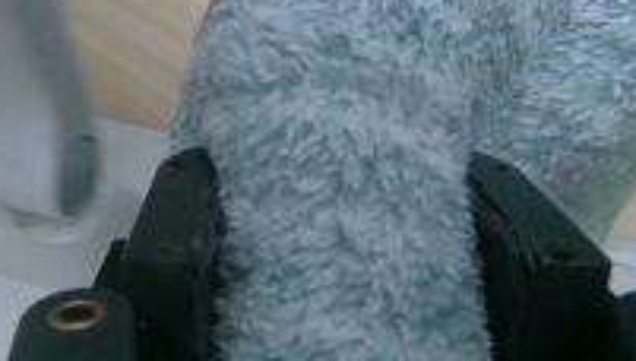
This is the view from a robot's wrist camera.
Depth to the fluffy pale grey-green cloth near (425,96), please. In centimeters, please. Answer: About 8.9 cm
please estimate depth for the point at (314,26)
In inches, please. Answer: About 3.5 in
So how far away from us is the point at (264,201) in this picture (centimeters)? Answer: About 8.3 cm
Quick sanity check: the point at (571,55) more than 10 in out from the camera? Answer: No
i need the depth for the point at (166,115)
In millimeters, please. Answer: About 164 mm
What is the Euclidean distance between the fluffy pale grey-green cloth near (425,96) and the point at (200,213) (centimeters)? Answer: About 3.3 cm
